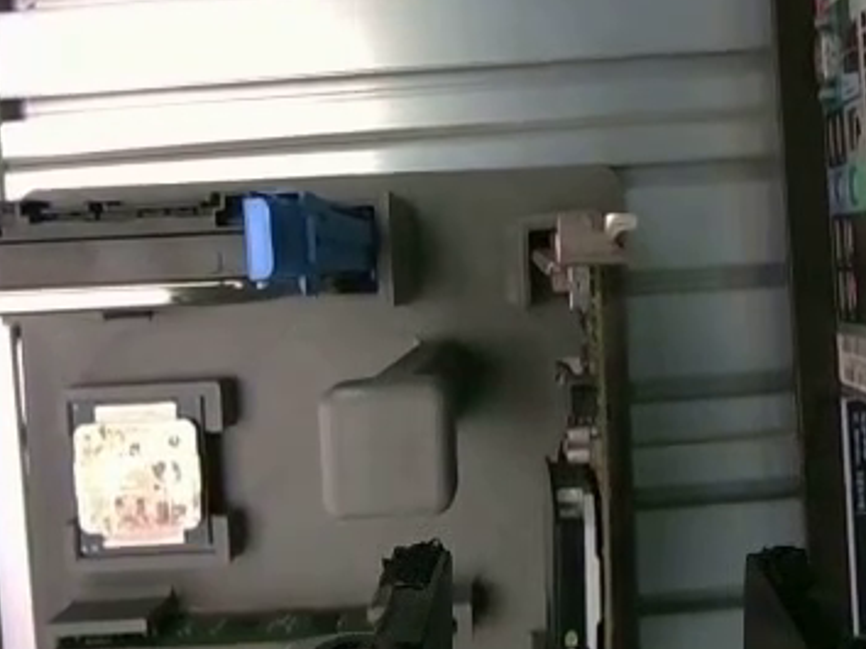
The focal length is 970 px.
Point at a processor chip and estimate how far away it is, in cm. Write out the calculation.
Pixel: (135, 459)
Edges: (139, 407), (139, 547)
Apparent size = 547 − 407 = 140 px
Physical size ≈ 4.9 cm
Depth = focal length × physical size / apparent size = 970 × 4.9 / 140 = 34.0 cm
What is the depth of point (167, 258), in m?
0.199
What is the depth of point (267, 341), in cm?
34.8
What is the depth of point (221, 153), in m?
0.352
